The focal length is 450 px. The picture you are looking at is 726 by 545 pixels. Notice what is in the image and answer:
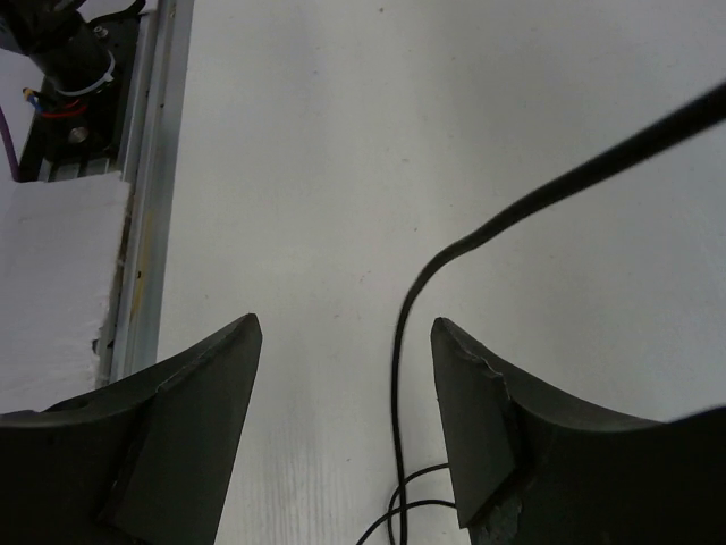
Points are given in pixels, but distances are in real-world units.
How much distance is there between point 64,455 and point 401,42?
0.461 meters

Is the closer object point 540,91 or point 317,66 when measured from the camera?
point 540,91

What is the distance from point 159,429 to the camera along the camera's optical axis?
7.4cm

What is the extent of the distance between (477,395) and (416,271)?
9.10 inches

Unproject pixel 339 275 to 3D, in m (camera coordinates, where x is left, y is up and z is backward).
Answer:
(0.018, 0.003, -0.331)

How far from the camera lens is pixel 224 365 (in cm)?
11.0

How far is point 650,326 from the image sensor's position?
28.5 centimetres

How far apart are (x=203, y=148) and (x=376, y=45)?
0.638 feet

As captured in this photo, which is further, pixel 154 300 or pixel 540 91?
pixel 540 91

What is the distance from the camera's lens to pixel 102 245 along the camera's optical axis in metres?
0.370

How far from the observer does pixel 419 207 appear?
0.347 metres

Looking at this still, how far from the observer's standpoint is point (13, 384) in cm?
32.5

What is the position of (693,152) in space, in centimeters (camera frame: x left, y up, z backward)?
(-25.3, 9.7, -33.6)

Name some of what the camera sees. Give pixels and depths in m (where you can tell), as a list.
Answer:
- metal rail (149, 172): 0.407 m
- cable (395, 370)

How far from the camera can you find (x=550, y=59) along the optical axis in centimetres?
39.6

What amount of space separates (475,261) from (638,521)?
0.923 feet

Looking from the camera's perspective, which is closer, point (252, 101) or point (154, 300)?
point (154, 300)

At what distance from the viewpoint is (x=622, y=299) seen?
0.295 meters
